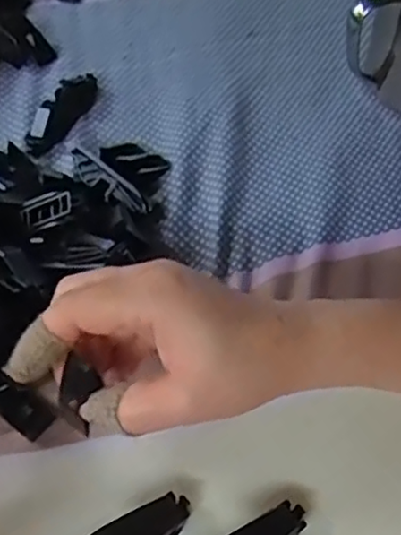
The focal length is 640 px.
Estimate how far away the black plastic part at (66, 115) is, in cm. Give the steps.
Edge pixels: (93, 75), (27, 151)
Real span ~ 6.9 cm
Span in the image = sqrt((93 - 27)**2 + (151 - 75)**2) = 101 px
Depth = focal length * real span / span in the image = 640 * 6.9 / 101 = 43.7 cm
